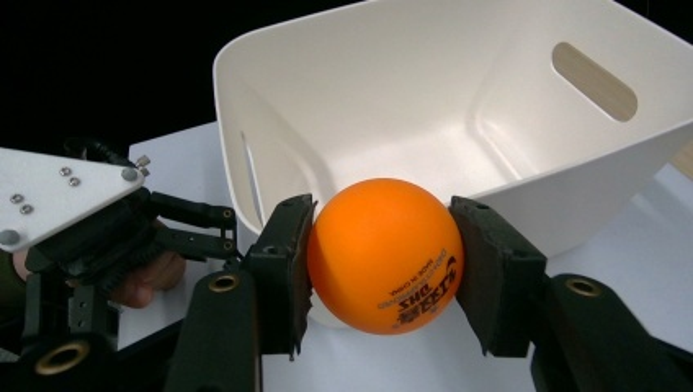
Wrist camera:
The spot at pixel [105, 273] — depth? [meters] I'd say 0.21 m.
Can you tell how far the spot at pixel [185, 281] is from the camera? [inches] It's 12 in away.
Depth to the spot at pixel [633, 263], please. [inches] Close to 11 in.
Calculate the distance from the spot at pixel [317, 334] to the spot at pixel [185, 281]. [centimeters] Estimated: 12 cm.
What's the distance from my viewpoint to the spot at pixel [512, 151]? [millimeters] It's 343 mm away.
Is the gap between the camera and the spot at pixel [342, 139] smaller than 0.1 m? No.
